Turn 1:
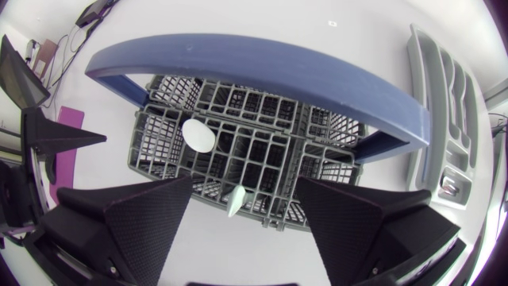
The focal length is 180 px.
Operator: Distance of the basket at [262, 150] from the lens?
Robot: 14.8 cm
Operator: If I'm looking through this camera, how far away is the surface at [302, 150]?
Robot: 13.8 cm
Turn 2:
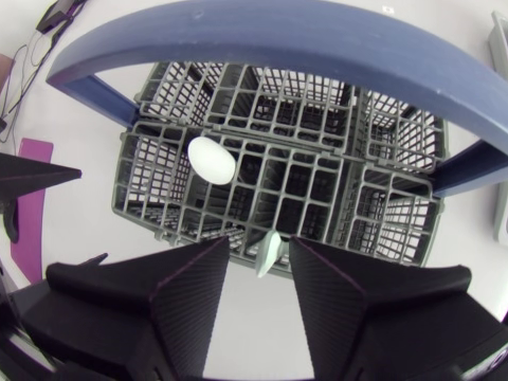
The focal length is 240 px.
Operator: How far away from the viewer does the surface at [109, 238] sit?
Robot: 30.5 cm
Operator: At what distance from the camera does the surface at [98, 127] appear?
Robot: 33.1 cm
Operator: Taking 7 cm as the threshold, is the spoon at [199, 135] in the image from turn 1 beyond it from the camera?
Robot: yes
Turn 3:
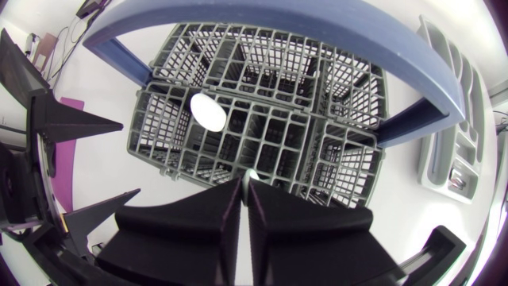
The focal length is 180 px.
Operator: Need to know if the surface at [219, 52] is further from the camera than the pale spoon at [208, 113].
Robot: yes
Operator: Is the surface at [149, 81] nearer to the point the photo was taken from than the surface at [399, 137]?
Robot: no
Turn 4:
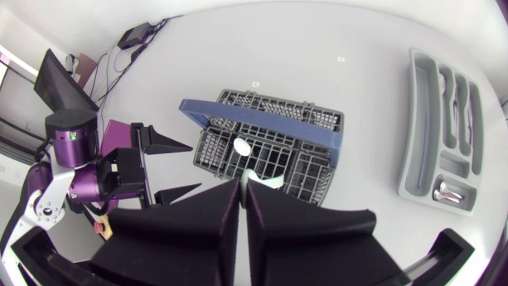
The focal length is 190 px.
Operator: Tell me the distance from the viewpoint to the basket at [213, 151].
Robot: 31.0 cm
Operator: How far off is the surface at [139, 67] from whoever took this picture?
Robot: 66.9 cm
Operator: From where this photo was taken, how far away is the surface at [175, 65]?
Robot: 58.4 cm
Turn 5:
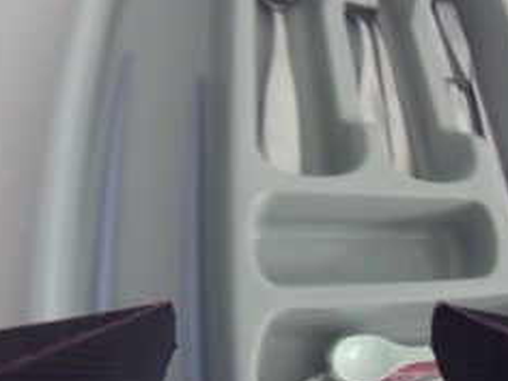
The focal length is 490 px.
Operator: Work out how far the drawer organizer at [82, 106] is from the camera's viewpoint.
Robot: 22.4 cm
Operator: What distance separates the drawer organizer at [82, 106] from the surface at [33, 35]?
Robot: 9.9 cm
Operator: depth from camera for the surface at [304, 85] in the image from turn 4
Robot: 42.3 cm
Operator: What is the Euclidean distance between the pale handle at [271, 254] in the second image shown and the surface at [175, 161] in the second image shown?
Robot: 8.5 cm
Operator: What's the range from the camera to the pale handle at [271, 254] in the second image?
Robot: 11.6 cm
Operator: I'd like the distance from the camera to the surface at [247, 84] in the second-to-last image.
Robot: 46.8 cm
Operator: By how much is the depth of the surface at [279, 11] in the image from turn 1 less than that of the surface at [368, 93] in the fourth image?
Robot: 5.6 cm
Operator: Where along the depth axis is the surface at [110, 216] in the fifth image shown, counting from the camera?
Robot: 23.4 cm
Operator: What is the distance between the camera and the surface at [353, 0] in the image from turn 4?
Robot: 43.1 cm
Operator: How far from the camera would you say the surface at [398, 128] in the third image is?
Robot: 8.5 cm
